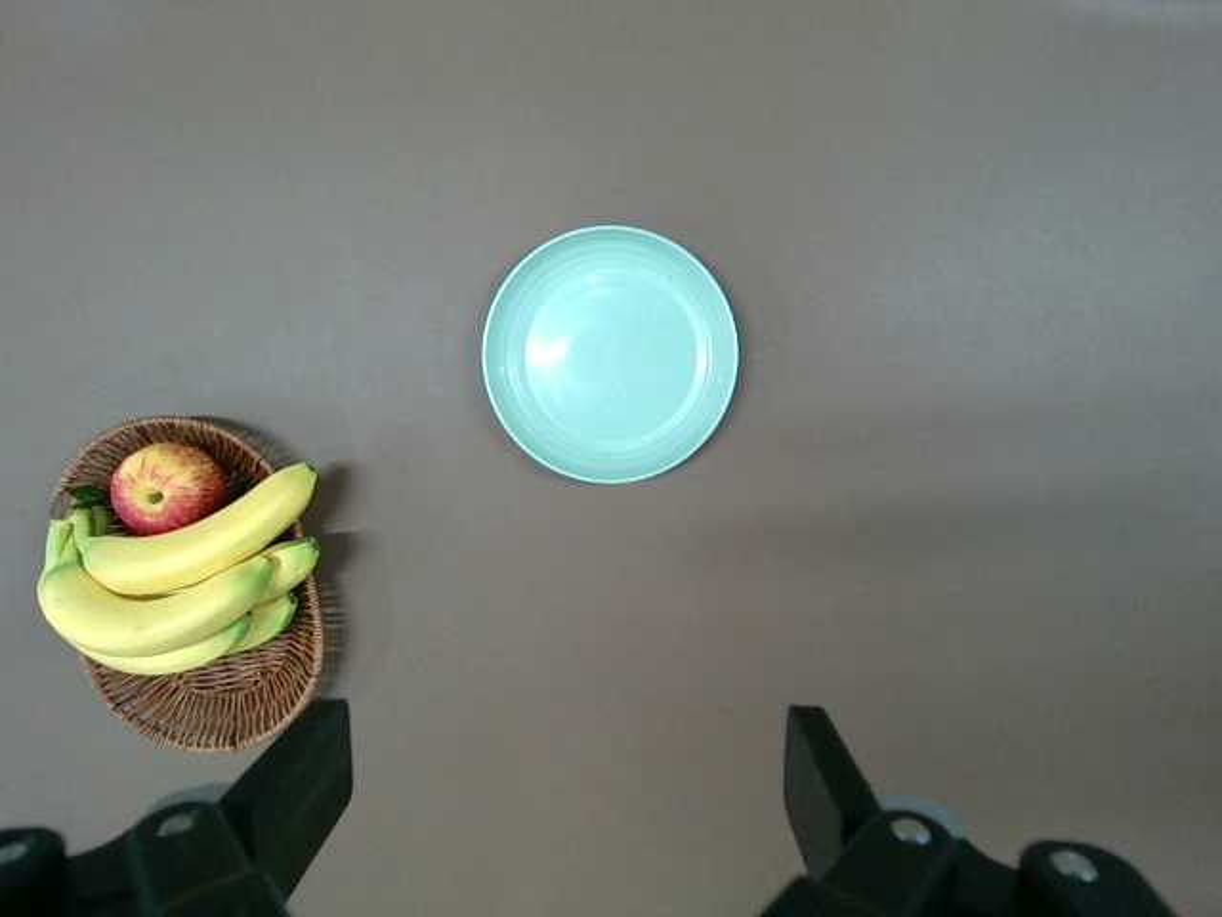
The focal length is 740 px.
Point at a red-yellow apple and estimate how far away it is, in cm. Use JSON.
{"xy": [167, 486], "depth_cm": 54.4}
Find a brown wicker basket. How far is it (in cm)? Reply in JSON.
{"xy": [239, 698], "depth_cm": 62.2}
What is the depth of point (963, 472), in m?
0.61
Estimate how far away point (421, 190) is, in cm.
58.5
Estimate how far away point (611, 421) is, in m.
0.60
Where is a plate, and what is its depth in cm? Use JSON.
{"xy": [608, 333], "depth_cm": 59.2}
